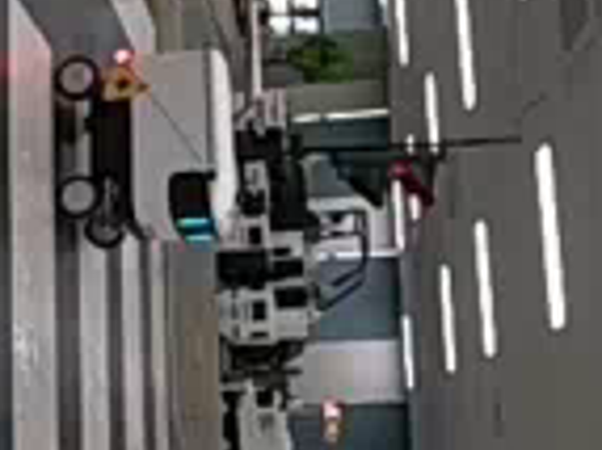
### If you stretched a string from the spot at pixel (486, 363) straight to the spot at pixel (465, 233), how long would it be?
approximately 1.37 metres

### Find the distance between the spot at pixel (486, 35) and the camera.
approximately 8.24 metres

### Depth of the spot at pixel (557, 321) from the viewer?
approximately 6.47 metres

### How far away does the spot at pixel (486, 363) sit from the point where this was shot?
approximately 8.90 metres

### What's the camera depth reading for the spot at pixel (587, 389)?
approximately 5.90 metres

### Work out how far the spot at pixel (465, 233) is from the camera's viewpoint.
approximately 9.53 metres

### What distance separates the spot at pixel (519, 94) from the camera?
approximately 7.26 metres

